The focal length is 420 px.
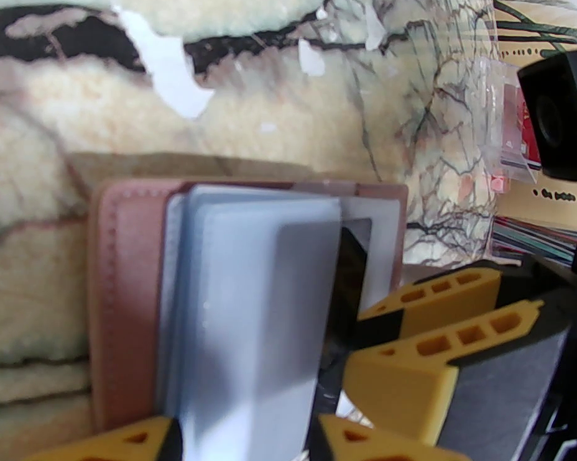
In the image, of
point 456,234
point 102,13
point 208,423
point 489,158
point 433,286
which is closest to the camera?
point 102,13

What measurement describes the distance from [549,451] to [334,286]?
102 millimetres

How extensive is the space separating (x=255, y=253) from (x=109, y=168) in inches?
1.45

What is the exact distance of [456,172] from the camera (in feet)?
0.98

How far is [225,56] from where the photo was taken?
3.75 inches

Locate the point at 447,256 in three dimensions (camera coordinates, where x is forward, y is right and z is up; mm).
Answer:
(307, 125, -20)

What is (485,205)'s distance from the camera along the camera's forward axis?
0.46m

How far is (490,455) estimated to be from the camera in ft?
0.32

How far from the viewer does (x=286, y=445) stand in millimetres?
124

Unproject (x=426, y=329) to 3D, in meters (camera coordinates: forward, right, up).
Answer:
(0.143, 0.051, -0.036)

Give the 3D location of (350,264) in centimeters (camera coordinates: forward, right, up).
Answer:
(13.4, 2.0, -1.1)

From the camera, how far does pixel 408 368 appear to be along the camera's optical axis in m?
0.10

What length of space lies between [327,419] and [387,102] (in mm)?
140

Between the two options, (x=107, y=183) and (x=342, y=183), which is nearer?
(x=107, y=183)

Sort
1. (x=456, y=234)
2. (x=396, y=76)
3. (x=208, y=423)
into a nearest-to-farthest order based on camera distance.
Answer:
(x=208, y=423) → (x=396, y=76) → (x=456, y=234)

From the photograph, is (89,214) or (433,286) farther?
(433,286)

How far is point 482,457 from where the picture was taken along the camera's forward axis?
99 millimetres

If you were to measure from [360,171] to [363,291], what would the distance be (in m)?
0.05

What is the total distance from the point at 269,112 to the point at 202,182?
0.123ft

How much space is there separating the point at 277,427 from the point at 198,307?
0.06m

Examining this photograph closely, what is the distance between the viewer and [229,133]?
0.329ft

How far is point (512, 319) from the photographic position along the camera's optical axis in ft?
0.35

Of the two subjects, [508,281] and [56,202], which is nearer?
[56,202]
